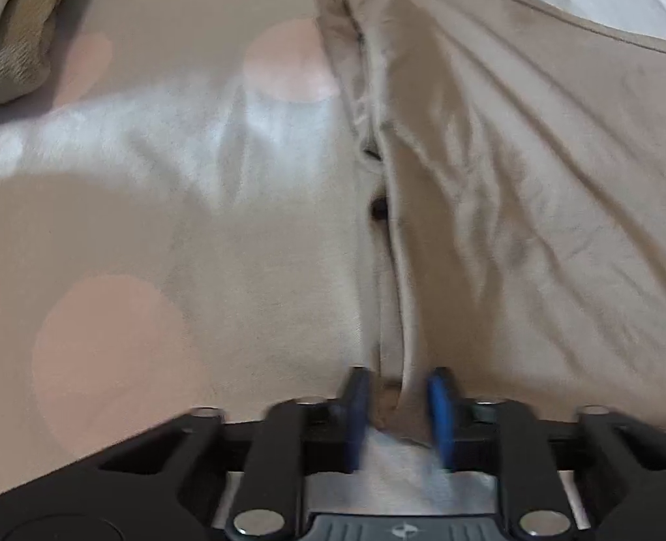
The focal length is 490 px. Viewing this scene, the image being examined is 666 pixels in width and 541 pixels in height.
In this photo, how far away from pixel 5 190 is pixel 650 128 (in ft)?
1.13

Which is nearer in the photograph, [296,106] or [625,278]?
[625,278]

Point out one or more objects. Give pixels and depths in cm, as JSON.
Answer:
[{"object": "bed", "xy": [152, 220], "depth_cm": 19.6}, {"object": "beige garment", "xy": [596, 168], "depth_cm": 20.2}, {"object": "small dark button", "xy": [380, 207], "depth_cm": 18.9}]

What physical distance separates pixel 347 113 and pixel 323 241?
7.1 centimetres

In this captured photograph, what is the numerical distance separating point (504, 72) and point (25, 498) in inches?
10.17

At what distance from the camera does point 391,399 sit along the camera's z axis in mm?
152

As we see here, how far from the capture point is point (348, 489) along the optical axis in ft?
0.48

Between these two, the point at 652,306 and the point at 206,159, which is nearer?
the point at 652,306

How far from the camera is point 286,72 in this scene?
23.8 centimetres

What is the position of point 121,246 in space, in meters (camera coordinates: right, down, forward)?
(-0.089, -0.010, 0.190)

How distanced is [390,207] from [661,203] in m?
0.14

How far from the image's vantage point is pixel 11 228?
19.4cm

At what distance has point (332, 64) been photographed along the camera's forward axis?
240 millimetres

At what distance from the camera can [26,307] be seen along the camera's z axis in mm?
176

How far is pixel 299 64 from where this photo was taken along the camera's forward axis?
24.1cm

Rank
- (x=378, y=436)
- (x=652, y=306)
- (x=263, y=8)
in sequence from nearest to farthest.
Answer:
(x=378, y=436), (x=652, y=306), (x=263, y=8)

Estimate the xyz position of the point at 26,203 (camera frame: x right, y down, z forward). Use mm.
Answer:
(-150, -31, 201)

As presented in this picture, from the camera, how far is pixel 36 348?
168 millimetres
